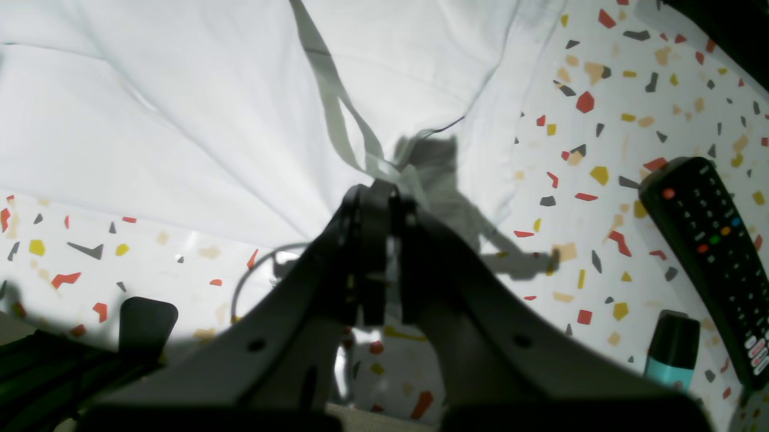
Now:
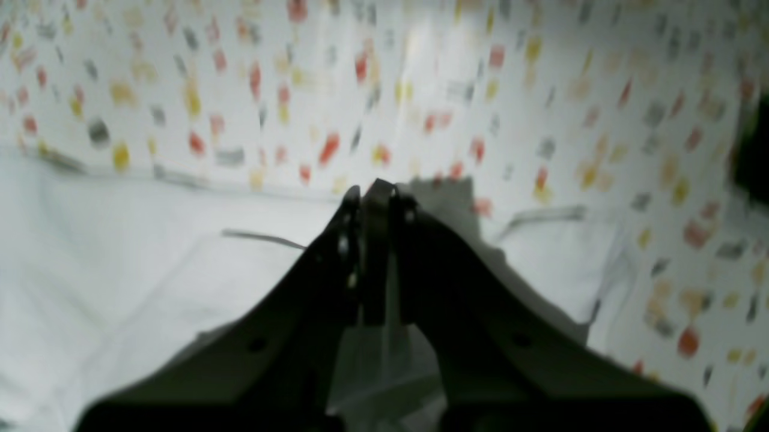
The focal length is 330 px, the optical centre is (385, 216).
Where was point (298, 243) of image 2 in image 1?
[279, 3]
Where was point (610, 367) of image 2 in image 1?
on the gripper
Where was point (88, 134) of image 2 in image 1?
out of view
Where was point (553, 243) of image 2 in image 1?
[495, 22]
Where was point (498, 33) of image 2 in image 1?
out of view
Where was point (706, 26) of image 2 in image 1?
out of view
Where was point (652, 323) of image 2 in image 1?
[561, 92]
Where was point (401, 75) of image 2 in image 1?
out of view
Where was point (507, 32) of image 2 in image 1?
out of view
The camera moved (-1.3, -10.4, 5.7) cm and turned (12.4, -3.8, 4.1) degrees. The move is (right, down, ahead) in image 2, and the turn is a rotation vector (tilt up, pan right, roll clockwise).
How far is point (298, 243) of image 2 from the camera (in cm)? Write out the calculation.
Match in image 1: (279, 3)
Lens distortion: small
Without the rotation = (279, 3) rotated by (-12.4, 3.8, -4.1) degrees = (301, 102)
Parallax in y = 102 - 243 = -141 px
Pixels from centre = 102 - 216 = -114 px
Depth = (focal length * move down - pixels from centre * move ahead) / parallax = (330 * (-10.4) - (-114) * 5.7) / (-141) = (-3432 - (-649.8)) / (-141) = -2782.2 / (-141) = 19.7 cm
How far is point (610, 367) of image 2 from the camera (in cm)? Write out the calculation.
Match in image 1: it moves with the camera, so can't triangulate
Estimated depth: about 5.2 cm
